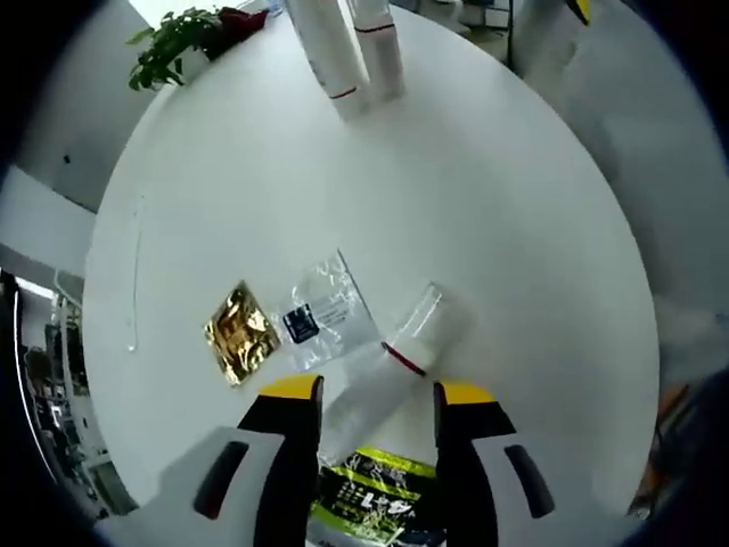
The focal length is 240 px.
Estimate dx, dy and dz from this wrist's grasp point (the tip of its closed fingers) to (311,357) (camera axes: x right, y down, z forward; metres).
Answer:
(-0.036, 0.005, 0.028)

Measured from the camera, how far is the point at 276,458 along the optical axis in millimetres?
51

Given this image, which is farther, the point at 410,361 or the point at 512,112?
the point at 512,112

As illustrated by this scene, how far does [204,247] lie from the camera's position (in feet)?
0.650

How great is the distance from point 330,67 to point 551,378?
27.0cm

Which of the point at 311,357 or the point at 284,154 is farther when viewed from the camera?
the point at 284,154

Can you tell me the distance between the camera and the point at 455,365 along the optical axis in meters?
0.133

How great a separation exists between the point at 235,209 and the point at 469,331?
0.726 feet

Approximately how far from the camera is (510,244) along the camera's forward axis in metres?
0.141

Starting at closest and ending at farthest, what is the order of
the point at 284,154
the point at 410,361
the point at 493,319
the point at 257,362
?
1. the point at 410,361
2. the point at 493,319
3. the point at 257,362
4. the point at 284,154

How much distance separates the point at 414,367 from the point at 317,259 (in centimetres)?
9.8

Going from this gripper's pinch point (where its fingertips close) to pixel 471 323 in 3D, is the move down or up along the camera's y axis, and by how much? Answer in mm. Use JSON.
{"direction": "up", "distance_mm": 20}

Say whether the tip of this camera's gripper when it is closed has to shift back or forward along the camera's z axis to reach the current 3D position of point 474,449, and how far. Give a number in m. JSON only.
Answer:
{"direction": "back", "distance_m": 0.068}

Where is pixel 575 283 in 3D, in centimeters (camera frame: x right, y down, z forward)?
(14.5, 0.7, 12.3)

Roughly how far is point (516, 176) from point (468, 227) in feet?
0.211

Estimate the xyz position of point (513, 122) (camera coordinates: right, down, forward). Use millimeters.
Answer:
(132, -139, 160)

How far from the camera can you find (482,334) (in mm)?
133

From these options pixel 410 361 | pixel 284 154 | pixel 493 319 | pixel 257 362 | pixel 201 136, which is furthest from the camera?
pixel 201 136

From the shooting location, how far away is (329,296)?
158 mm

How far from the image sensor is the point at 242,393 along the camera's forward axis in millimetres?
156

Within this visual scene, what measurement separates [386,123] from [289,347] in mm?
199

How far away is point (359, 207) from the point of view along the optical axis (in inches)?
6.67

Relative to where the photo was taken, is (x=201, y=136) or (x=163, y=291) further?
(x=201, y=136)

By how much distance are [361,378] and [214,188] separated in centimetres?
24.5

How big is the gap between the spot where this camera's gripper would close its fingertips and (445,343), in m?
0.051

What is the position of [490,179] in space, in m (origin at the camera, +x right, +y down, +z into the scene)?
(0.089, -0.070, 0.153)

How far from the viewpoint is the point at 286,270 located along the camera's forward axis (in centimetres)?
17.0
